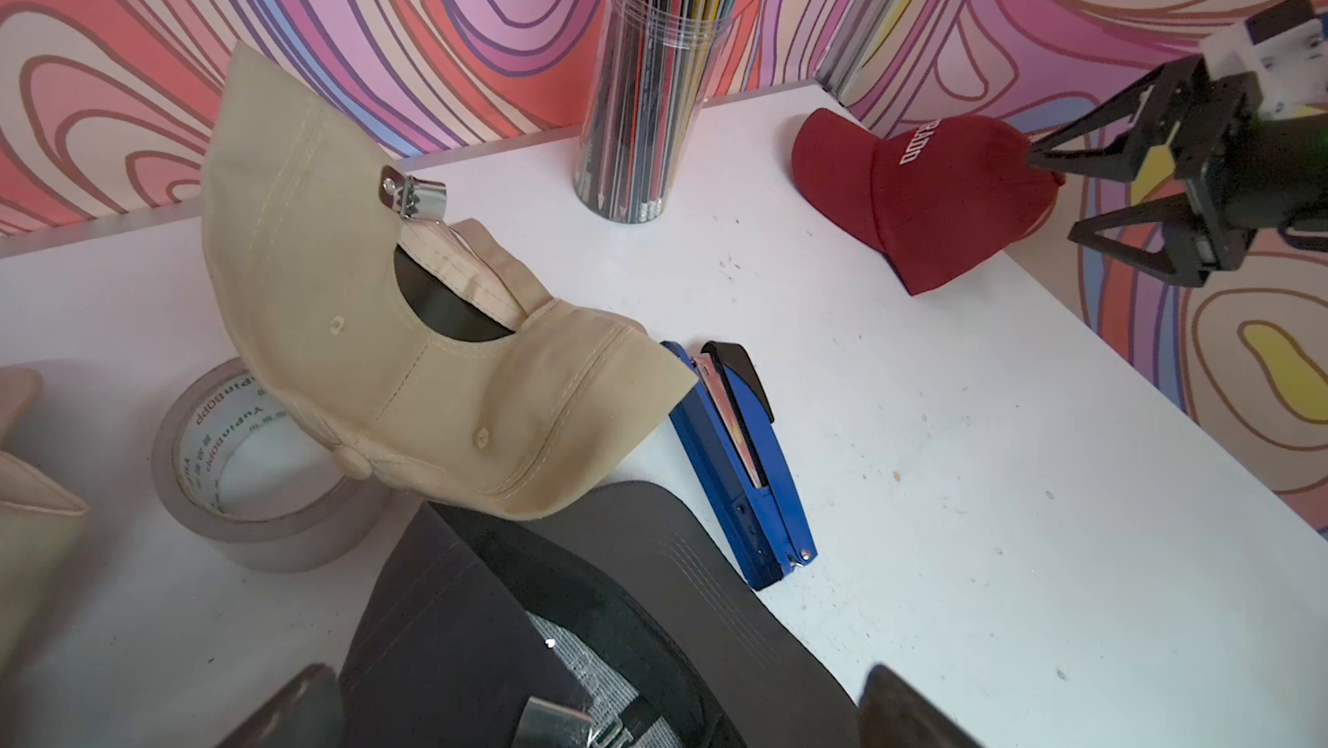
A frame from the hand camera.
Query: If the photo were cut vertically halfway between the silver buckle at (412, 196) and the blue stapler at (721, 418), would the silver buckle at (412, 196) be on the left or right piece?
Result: left
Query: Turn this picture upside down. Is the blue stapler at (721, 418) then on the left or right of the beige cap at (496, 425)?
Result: left
